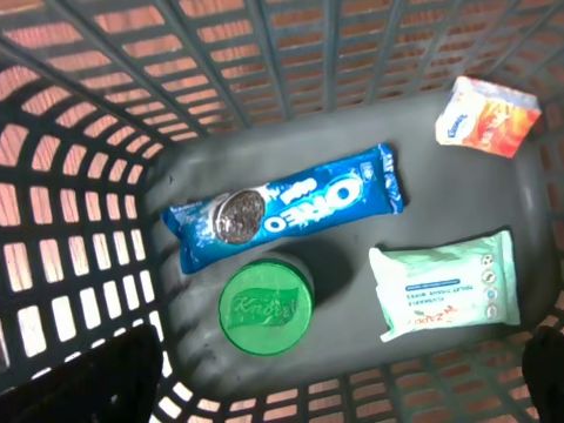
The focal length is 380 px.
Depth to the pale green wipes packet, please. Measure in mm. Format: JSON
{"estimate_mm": 332}
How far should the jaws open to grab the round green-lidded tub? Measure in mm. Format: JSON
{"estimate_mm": 65}
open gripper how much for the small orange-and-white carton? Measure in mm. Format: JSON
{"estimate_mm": 76}
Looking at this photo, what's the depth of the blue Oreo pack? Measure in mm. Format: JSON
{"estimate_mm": 323}
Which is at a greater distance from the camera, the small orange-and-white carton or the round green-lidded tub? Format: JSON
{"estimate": "small orange-and-white carton"}
